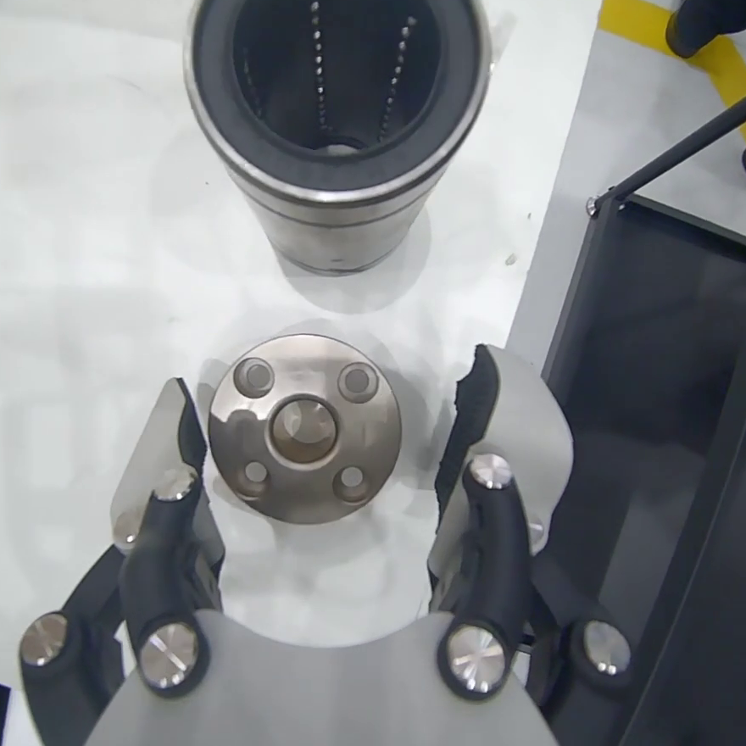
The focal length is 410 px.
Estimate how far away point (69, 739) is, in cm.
5.8
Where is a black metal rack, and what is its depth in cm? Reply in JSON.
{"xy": [720, 374], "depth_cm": 68.8}
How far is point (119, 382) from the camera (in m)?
0.137
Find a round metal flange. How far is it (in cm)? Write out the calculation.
Position in the image: (306, 445)
Edge pixels: (304, 335), (304, 523)
Size in pixels = 523 − 335 = 188 px
True size ≈ 5.6 cm
Depth = focal length × true size ÷ size in pixels = 410 × 5.6 ÷ 188 = 12.2 cm
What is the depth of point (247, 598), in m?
0.142
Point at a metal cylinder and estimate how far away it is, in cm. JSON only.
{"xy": [336, 75], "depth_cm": 9.4}
